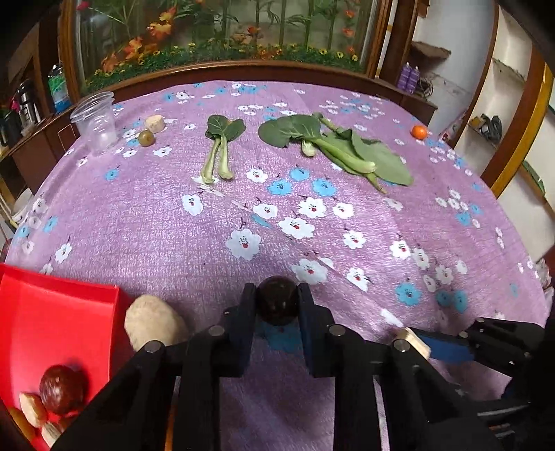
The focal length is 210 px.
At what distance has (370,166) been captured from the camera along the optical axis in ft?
0.714

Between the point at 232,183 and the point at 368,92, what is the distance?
1.403 m

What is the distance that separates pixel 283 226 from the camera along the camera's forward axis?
0.565 ft

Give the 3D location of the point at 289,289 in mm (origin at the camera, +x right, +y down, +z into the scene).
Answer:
(7, 30, 114)

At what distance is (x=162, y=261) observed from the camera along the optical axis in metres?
0.143

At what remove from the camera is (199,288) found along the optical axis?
0.135m

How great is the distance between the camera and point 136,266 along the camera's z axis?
0.450 ft

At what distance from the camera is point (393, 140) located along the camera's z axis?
0.325m

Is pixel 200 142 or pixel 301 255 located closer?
pixel 301 255

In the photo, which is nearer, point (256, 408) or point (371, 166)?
point (256, 408)

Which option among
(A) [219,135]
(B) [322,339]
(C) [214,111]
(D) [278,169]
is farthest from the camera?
(C) [214,111]

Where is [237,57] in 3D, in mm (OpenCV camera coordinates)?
(-209, -943, 834)

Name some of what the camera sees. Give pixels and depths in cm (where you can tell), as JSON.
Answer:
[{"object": "dark round fruit", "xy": [277, 300], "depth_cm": 11.0}, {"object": "red tray", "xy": [52, 312]}]

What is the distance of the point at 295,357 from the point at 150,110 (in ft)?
1.494

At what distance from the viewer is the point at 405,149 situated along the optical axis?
31.2cm

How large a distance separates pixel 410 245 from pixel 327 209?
0.294 ft

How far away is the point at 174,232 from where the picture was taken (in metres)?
0.159

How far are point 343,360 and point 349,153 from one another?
0.235 m
